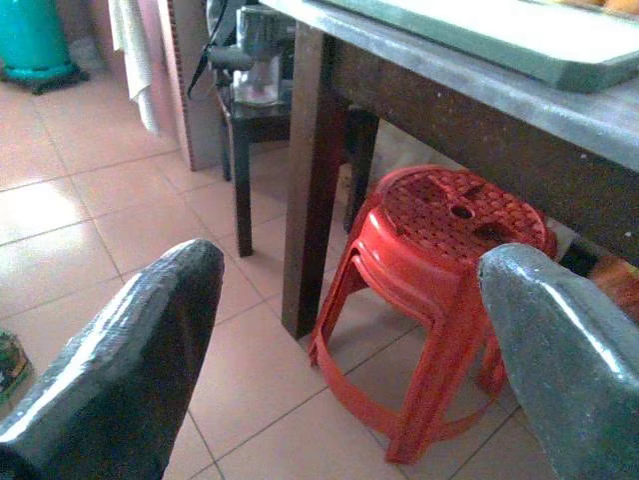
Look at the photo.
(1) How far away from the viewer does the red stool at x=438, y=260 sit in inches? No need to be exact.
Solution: Around 21 inches
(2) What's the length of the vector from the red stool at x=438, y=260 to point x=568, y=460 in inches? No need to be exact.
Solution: Around 18 inches
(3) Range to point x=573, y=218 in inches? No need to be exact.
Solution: Around 13 inches
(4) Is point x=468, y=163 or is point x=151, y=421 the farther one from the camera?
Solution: Point x=468, y=163
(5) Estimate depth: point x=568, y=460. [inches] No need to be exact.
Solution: Around 3 inches
